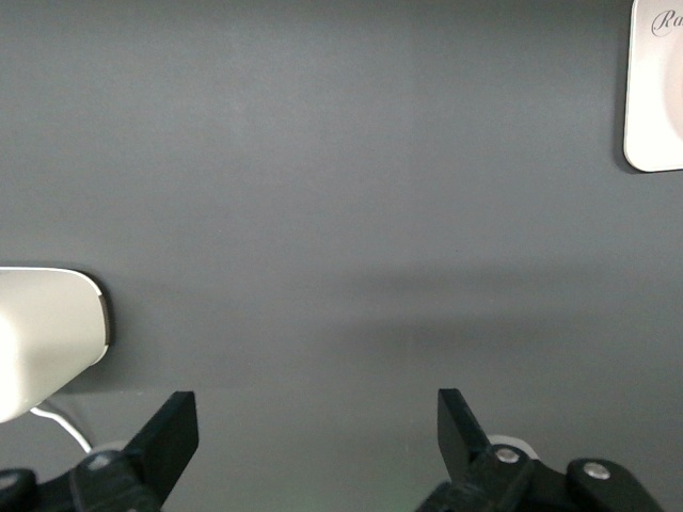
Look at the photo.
Between pixel (470, 78) and the rectangular cream tray at (653, 129), the distance is 24 cm.
The camera depth at pixel (470, 78) is 50 cm.
By my estimate, the white appliance at (43, 336) is 43 cm from the camera.
distance from the white appliance at (43, 336) to pixel (240, 145) is roughly 30 cm
